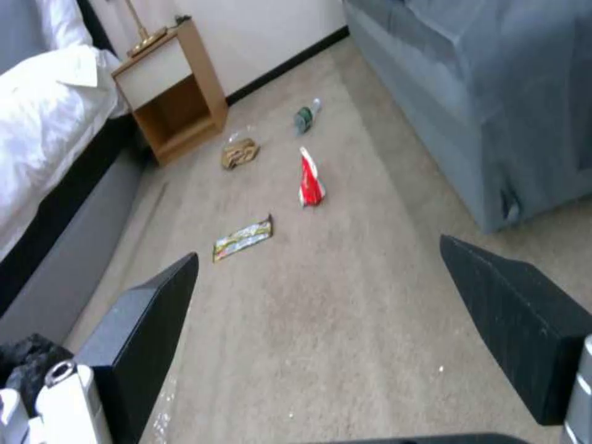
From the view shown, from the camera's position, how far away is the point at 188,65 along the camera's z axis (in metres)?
1.524

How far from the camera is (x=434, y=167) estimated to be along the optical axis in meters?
0.778

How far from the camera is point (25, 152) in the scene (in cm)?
100.7

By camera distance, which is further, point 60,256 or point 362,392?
point 60,256

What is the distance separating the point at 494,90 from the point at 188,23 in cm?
163.9

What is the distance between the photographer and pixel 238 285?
0.818 meters

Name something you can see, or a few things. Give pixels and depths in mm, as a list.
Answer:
- wrapper (243, 238): 925 mm

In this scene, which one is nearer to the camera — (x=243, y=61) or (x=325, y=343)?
(x=325, y=343)

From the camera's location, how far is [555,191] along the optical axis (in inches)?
18.32

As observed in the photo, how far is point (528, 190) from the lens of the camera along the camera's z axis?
0.462 m

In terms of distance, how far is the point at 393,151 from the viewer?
2.957ft

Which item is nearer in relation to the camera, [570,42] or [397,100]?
[570,42]

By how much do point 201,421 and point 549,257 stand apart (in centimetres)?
67.3

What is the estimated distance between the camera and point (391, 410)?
18.51 inches

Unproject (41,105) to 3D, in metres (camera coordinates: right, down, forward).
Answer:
(-0.958, -0.317, 1.134)

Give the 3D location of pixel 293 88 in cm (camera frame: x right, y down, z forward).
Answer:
(-1.3, -52.4, 163.8)

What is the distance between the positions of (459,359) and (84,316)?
3.836 feet

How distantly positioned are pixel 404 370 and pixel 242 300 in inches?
16.54
